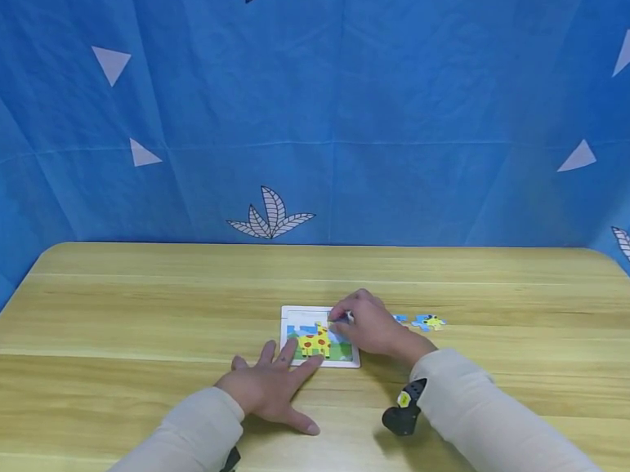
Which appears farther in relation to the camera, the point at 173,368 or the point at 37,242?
the point at 37,242

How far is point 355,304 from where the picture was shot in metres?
0.55

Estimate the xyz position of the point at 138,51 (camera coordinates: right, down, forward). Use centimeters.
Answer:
(-22.1, -25.8, 48.3)

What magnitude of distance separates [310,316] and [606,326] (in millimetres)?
419

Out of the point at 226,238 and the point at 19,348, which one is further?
the point at 226,238

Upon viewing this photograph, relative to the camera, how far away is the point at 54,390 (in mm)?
480

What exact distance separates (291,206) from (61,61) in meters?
0.40

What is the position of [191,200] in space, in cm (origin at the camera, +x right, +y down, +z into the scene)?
(-20.8, -6.7, 65.4)

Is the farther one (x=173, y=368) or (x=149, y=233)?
(x=149, y=233)

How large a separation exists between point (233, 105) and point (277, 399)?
0.42 m

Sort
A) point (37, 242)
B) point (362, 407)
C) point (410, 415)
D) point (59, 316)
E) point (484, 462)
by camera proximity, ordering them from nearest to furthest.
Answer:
1. point (484, 462)
2. point (410, 415)
3. point (362, 407)
4. point (59, 316)
5. point (37, 242)

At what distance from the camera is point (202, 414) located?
35.1 cm

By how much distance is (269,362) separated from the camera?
505 millimetres

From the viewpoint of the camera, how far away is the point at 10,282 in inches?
23.63

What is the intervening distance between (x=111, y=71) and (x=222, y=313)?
406 millimetres

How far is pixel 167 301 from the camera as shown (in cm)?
60.6

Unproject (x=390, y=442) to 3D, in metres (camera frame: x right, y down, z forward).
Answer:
(0.088, 0.271, 0.474)

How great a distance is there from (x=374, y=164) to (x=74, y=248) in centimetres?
56.8

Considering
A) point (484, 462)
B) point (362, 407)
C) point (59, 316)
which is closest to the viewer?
point (484, 462)

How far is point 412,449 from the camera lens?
47.0cm

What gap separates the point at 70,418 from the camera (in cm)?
45.3

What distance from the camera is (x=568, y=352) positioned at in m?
0.59

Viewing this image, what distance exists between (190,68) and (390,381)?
52.1cm
